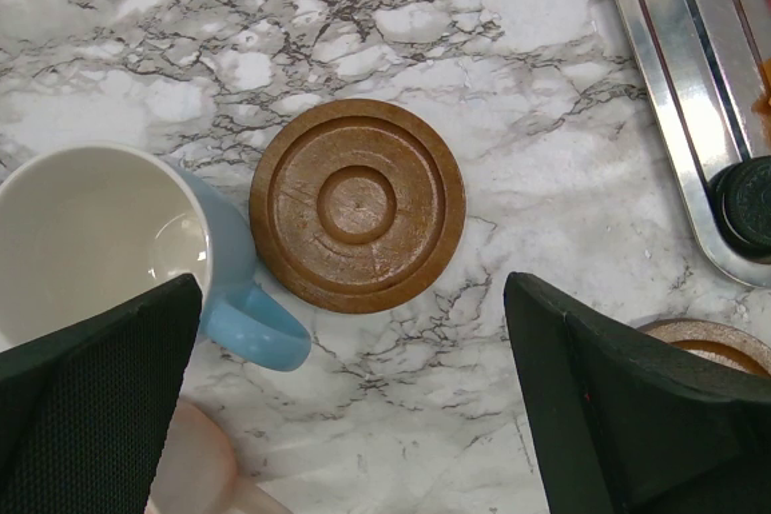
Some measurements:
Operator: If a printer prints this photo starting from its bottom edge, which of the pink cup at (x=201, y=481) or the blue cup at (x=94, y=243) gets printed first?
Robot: the pink cup
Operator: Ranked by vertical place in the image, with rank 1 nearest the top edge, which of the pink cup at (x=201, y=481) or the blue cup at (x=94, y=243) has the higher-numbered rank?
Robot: the pink cup
